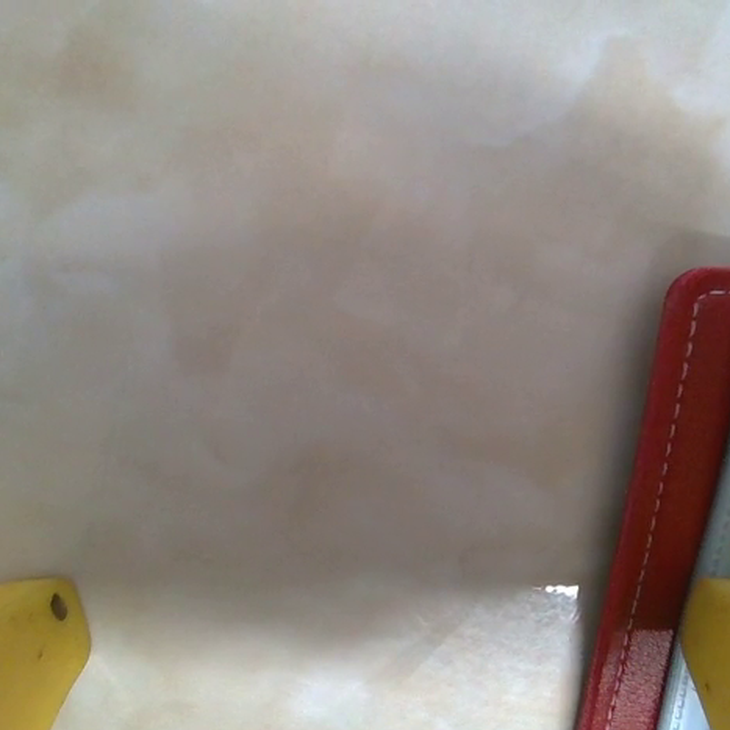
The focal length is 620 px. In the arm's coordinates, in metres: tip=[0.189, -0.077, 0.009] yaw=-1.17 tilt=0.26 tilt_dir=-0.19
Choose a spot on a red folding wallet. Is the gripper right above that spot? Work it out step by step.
Red folding wallet: at (713, 304)
Where the gripper would land: (378, 601)
Error right in the picture ≈ 0.045 m
Error up in the picture ≈ 0.046 m
Picture right, in the arm's axes = (cos(yaw), sin(yaw)) = (cos(-1.17), sin(-1.17)) = (0.390, -0.921)
Picture up, in the arm's axes = (-sin(yaw), cos(yaw)) = (0.921, 0.390)
Move = error right × picture right + error up × picture up = 0.045 × (0.390, -0.921) + 0.046 × (0.921, 0.390) = (0.060, -0.024) m
Goal = tip + move = (0.189, -0.077) + (0.060, -0.024) = (0.249, -0.101) m
Length of the move = √(0.060² + (-0.024)²) = 0.065 m
Lined up (within 0.02 m)? 0.065 ≥ 0.02, so no
